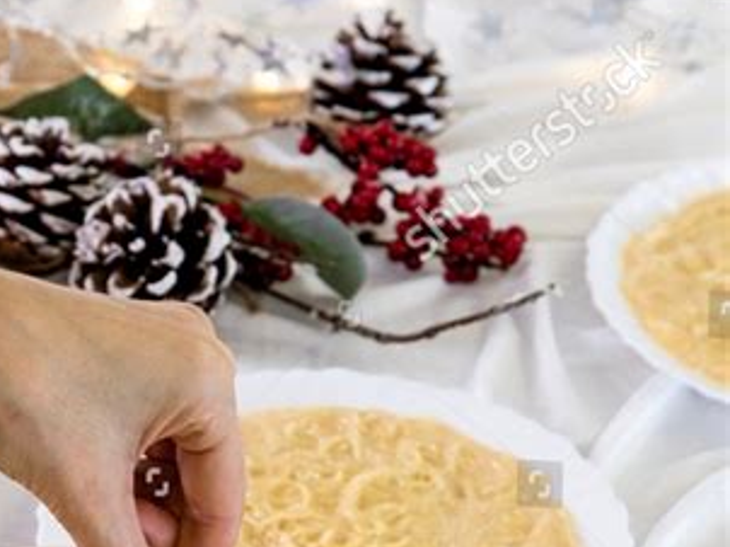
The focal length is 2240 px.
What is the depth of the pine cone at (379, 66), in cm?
358.0
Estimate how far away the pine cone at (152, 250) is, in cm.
298.0
